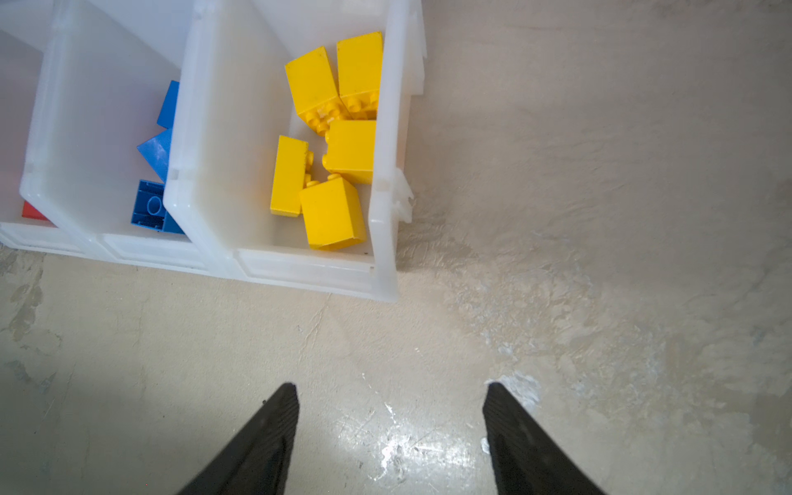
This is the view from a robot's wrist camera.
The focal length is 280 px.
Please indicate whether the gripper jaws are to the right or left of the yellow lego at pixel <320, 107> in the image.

right

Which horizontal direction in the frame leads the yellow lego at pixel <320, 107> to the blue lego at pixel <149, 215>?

left

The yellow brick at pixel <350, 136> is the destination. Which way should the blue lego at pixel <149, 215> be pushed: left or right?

right

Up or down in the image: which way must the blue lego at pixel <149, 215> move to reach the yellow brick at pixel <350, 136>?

up

